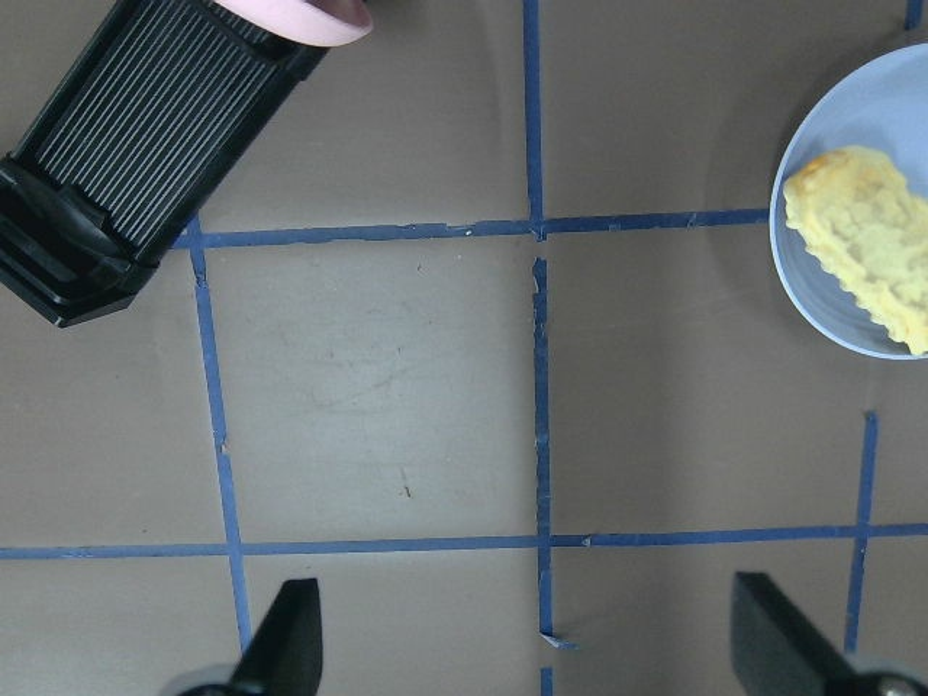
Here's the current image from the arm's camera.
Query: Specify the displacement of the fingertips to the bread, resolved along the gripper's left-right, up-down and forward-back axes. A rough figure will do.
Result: right: 23 centimetres, up: 11 centimetres and forward: 27 centimetres
